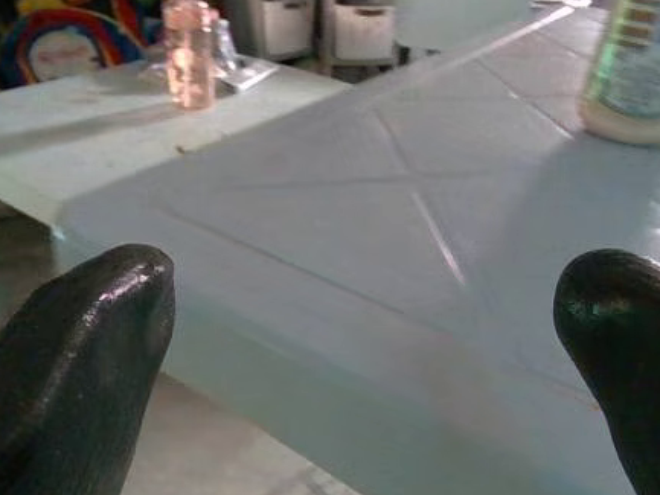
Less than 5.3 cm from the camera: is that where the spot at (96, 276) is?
No
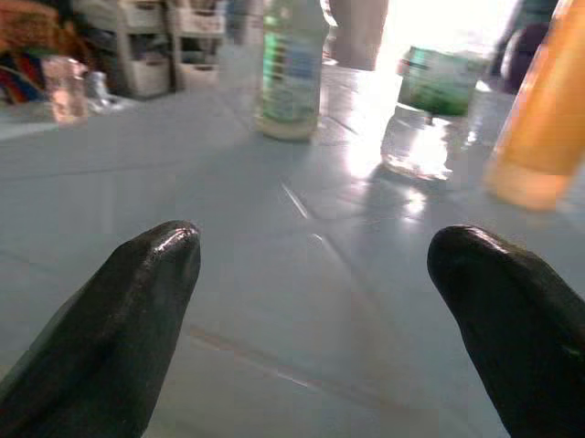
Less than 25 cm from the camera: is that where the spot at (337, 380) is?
Yes
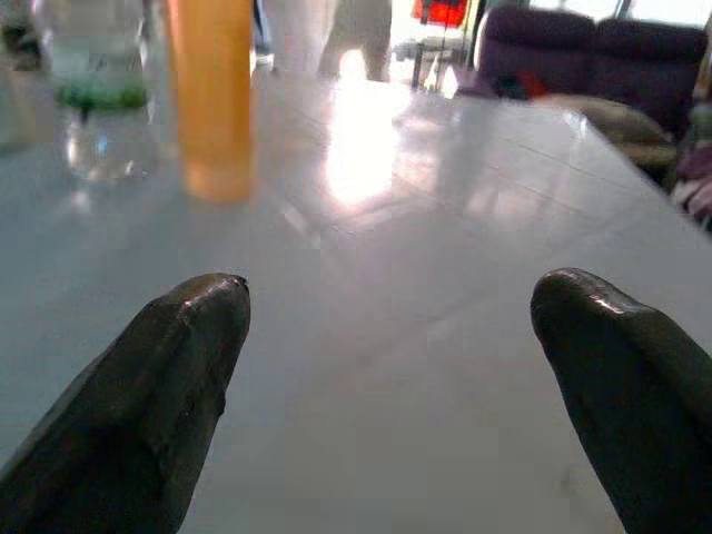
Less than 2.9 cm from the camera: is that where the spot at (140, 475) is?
No
